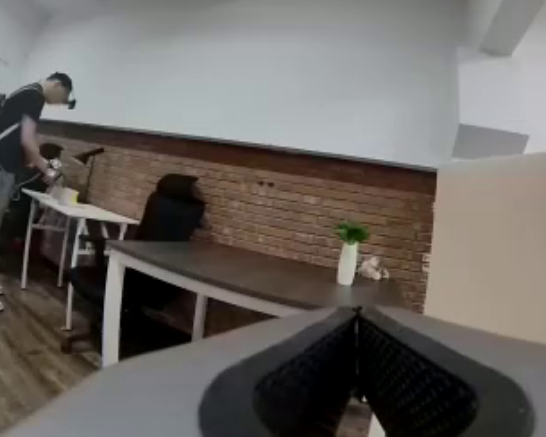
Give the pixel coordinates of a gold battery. no gold battery in view
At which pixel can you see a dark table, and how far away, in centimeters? (230, 273), 110 cm
